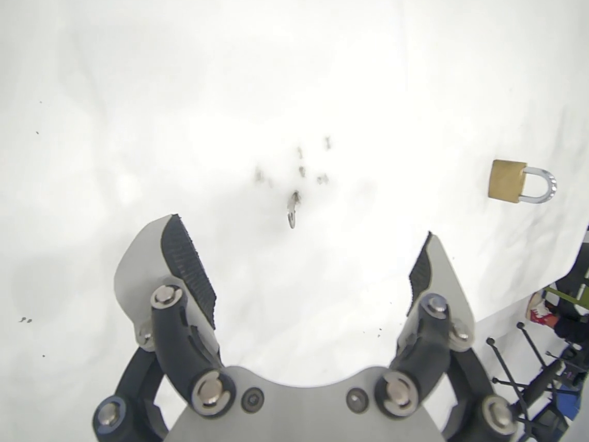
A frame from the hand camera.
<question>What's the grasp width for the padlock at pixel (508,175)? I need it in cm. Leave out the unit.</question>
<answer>4.0</answer>
